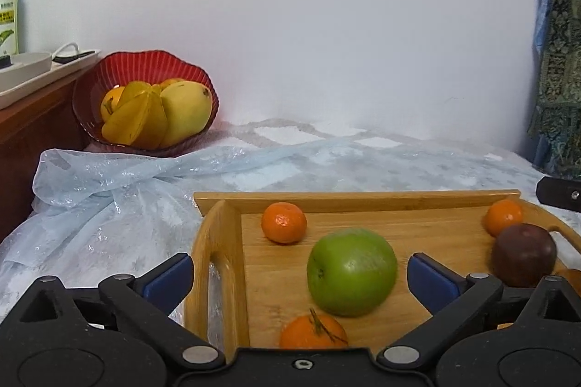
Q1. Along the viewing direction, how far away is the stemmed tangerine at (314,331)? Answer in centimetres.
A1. 17.6 cm.

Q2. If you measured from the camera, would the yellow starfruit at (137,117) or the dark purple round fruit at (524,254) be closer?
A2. The dark purple round fruit.

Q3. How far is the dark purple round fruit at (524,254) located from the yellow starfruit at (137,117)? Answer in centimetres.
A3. 42.9 cm.

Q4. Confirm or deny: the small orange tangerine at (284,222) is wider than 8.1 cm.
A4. No.

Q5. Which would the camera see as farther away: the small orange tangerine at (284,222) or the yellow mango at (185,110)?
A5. The yellow mango.

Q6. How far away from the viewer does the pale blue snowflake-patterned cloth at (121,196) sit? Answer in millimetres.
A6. 318 mm.

